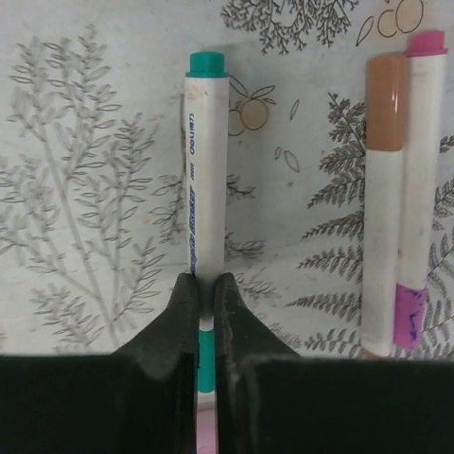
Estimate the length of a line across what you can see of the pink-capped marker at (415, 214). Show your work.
Real size: about 12.2 cm
Opposite edges: (407, 348), (428, 30)
Size in the image = sqrt((428 - 407)^2 + (348 - 30)^2) = 319 px
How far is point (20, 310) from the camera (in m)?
0.157
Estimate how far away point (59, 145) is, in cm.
13.6
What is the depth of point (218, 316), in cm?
10.0
